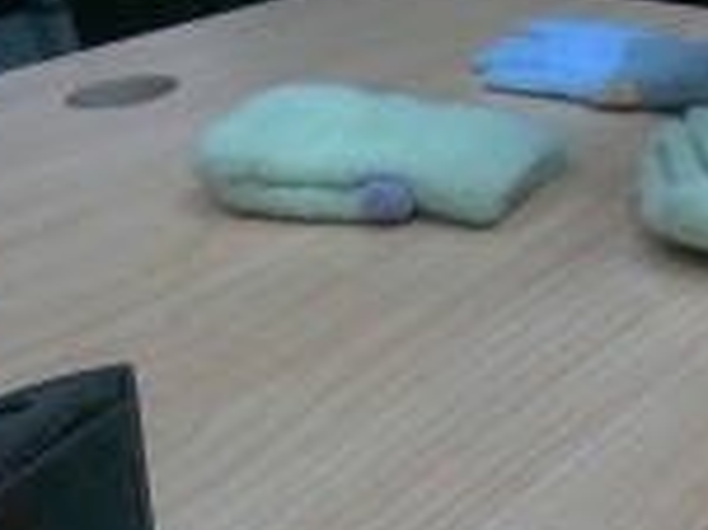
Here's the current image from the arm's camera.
The surface at (x=429, y=119) lies at roughly 13.8 in from the camera.
The depth of the surface at (x=171, y=44) is 22.6 in.
In this photo, of the surface at (x=588, y=39) and the surface at (x=175, y=53), the more distant one is the surface at (x=175, y=53).
The surface at (x=396, y=358) and the surface at (x=429, y=119) are 4.7 in apart.
Along the camera's viewing axis, the surface at (x=396, y=358) is 10.0 in out.
Looking at the surface at (x=199, y=222) and the surface at (x=410, y=35), the one further back is the surface at (x=410, y=35).
The estimated distance from the surface at (x=410, y=35) to the surface at (x=171, y=44) is 5.0 in.
